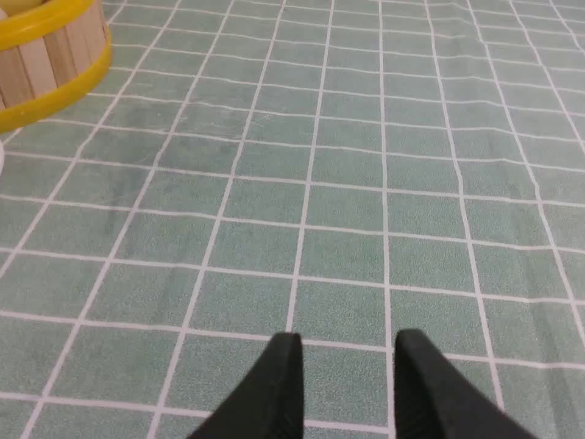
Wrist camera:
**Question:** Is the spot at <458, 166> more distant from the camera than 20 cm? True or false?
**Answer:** True

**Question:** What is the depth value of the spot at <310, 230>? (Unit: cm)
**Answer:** 30.2 cm

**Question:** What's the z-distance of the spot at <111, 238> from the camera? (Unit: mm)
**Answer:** 297 mm

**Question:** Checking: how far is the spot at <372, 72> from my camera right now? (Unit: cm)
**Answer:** 43.5 cm

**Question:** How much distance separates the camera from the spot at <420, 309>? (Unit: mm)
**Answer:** 262 mm

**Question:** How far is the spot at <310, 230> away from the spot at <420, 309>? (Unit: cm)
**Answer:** 7.5 cm

